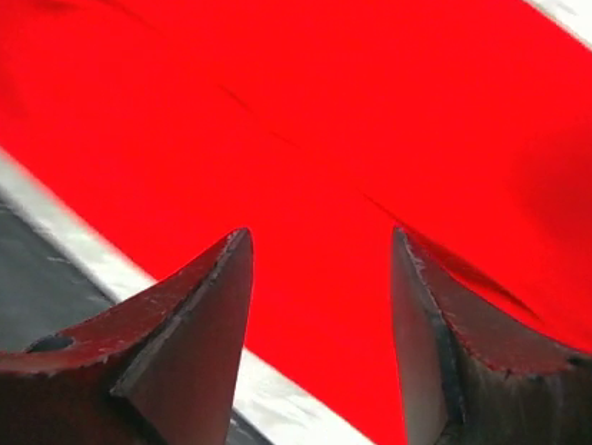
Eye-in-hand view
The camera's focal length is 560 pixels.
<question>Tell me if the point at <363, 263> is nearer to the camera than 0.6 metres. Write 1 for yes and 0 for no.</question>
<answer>1</answer>
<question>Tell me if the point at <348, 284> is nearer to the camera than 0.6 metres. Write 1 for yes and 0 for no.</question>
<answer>1</answer>
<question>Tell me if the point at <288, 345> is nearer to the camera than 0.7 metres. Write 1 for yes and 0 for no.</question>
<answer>1</answer>
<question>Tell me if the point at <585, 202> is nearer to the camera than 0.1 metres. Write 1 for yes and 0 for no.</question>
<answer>0</answer>
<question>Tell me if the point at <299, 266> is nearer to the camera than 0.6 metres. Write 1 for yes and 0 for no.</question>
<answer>1</answer>
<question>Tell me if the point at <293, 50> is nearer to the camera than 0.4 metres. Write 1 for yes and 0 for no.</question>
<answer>1</answer>
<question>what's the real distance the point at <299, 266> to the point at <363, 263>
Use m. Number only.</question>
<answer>0.033</answer>
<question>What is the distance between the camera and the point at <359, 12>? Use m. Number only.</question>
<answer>0.226</answer>
